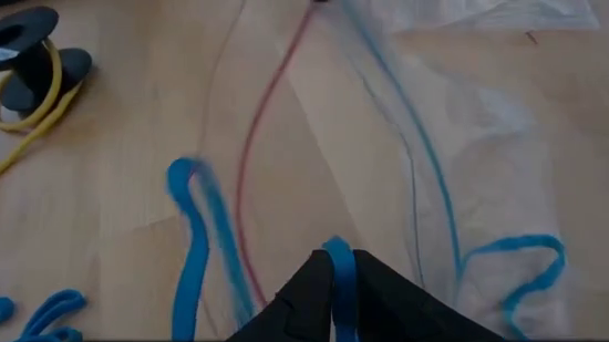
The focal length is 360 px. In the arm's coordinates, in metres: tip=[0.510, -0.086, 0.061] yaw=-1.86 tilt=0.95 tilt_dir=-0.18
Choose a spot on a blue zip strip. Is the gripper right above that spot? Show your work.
Blue zip strip: at (543, 282)
Where the gripper would land: (355, 315)
Error right in the picture: about 0.079 m
Error up in the picture: about 0.010 m
Picture right, in the arm's axes = (cos(yaw), sin(yaw)) = (cos(-1.86), sin(-1.86)) = (-0.285, -0.958)
Picture up, in the arm's axes = (-sin(yaw), cos(yaw)) = (0.958, -0.285)
Move = error right * picture right + error up * picture up = 0.079 * (-0.285, -0.958) + 0.010 * (0.958, -0.285) = (-0.013, -0.079) m
Goal = tip + move = (0.510, -0.086) + (-0.013, -0.079) = (0.497, -0.165) m
Length of the move = sqrt((-0.013)^2 + (-0.079)^2) = 0.080 m
Lined up (within 0.02 m)? 0.080 >= 0.02, so no
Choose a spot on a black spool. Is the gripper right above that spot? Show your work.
Black spool: at (18, 33)
Where the gripper would land: (355, 315)
Error right in the picture: about -0.205 m
Error up in the picture: about 0.176 m
Picture right, in the arm's axes = (cos(yaw), sin(yaw)) = (cos(-1.86), sin(-1.86)) = (-0.285, -0.958)
Picture up, in the arm's axes = (-sin(yaw), cos(yaw)) = (0.958, -0.285)
Move = error right * picture right + error up * picture up = -0.205 * (-0.285, -0.958) + 0.176 * (0.958, -0.285) = (0.227, 0.146) m
Goal = tip + move = (0.510, -0.086) + (0.227, 0.146) = (0.737, 0.060) m
Length of the move = sqrt(0.227^2 + 0.146^2) = 0.270 m
Lined up (within 0.02 m)? 0.270 >= 0.02, so no
